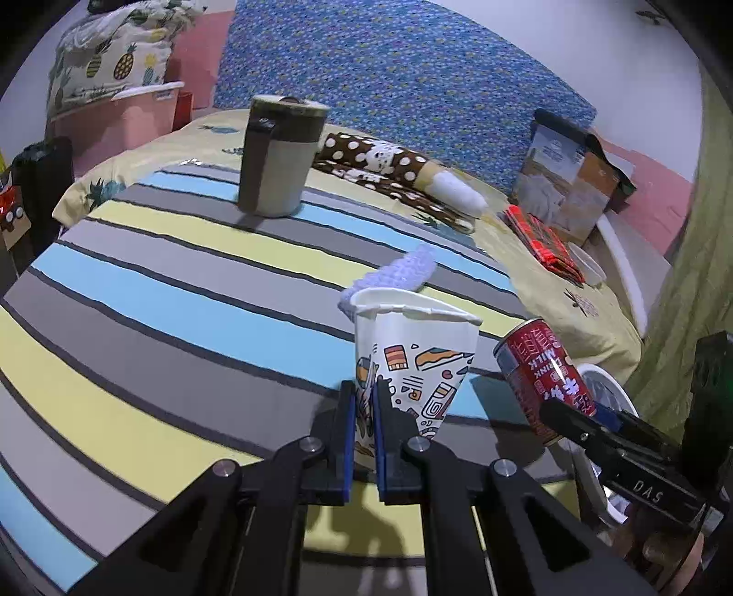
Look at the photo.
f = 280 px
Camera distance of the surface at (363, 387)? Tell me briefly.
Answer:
118 millimeters, roughly.
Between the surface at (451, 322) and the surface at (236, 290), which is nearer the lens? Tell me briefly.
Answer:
The surface at (451, 322) is nearer the lens.
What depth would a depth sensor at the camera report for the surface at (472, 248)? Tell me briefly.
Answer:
The depth is 421 millimeters.
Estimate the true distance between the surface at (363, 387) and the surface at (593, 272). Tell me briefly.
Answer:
About 1189 millimeters apart.
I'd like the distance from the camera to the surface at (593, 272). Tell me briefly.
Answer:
Depth: 839 millimeters.
